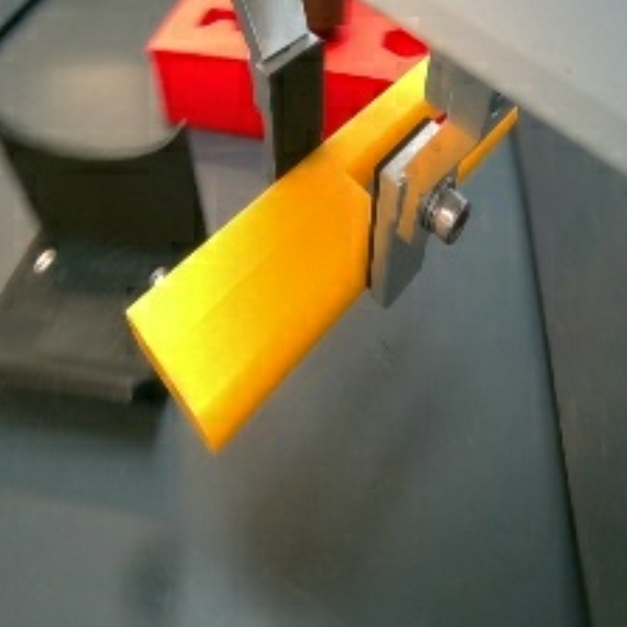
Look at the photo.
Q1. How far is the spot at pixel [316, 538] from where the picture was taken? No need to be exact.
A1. 20 cm

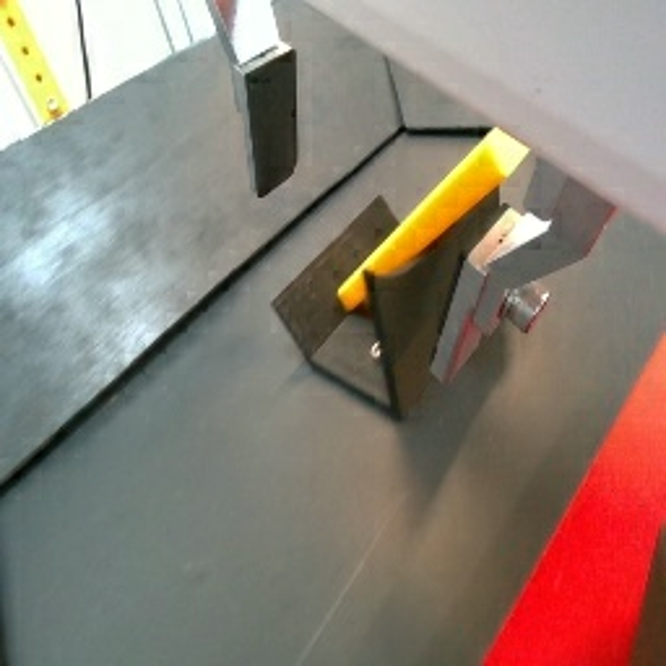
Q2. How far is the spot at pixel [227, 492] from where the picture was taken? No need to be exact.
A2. 24 cm

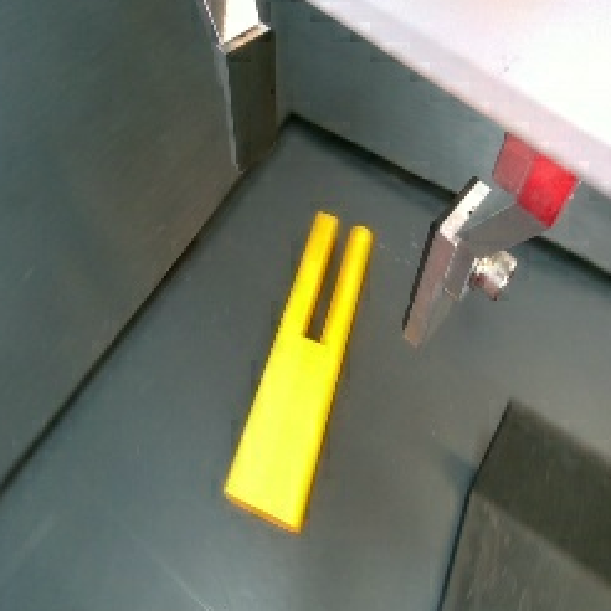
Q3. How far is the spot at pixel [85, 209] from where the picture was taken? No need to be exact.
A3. 22 cm

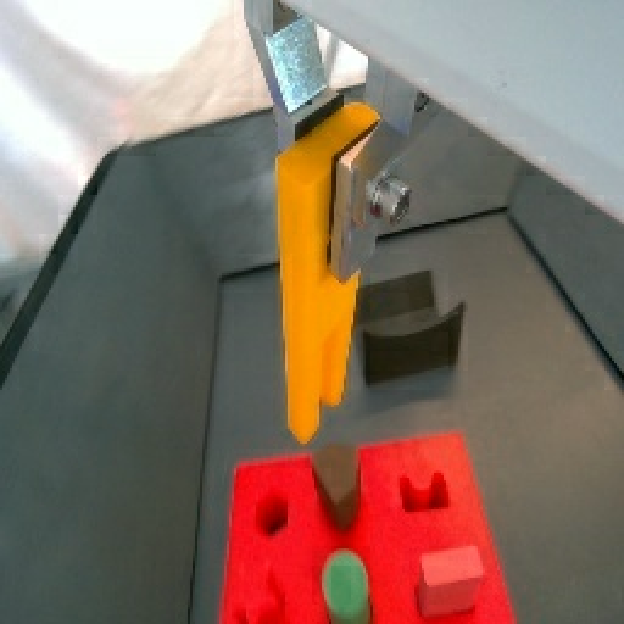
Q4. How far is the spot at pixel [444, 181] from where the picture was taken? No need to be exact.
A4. 65 cm

